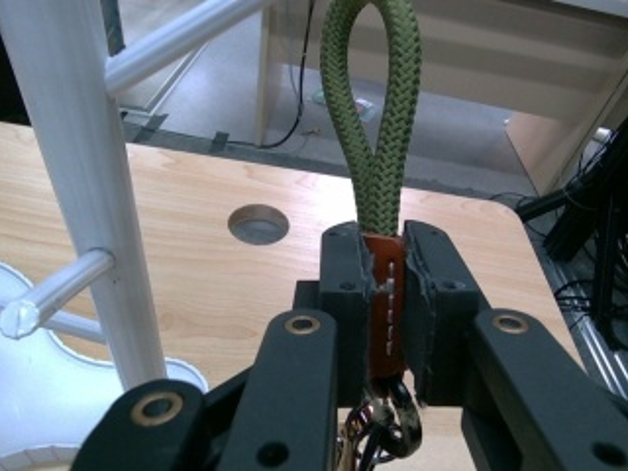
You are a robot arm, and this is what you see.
The z-distance from the camera to the surface at (44,216) is 13.1 in.
The z-distance from the camera to the surface at (489,366) is 2.5 in.
The z-distance from the camera to the surface at (530,336) is 2.6 in.
The z-distance from the camera to the surface at (18,44) is 3.8 in.
The z-distance from the camera to the surface at (375,46) is 54.3 in.
The z-distance from the camera to the surface at (214,287) is 12.0 in.
